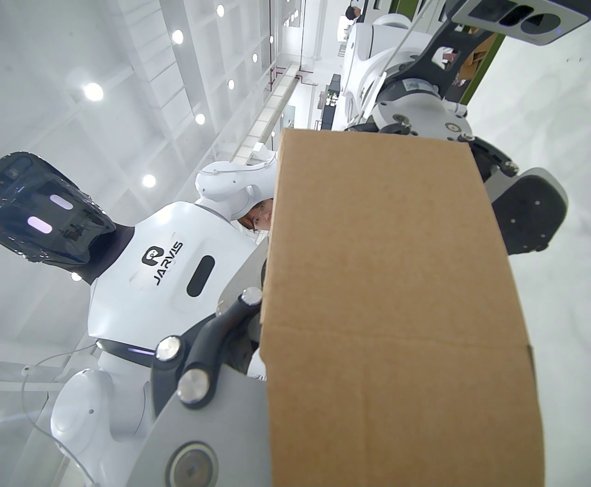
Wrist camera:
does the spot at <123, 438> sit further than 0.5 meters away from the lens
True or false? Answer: False.
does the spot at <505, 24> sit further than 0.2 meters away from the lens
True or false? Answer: False.
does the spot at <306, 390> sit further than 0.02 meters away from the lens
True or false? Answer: True.
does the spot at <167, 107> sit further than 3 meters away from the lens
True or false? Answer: True.
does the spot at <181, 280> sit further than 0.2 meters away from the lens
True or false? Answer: True.
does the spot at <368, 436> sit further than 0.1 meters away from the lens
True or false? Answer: False.
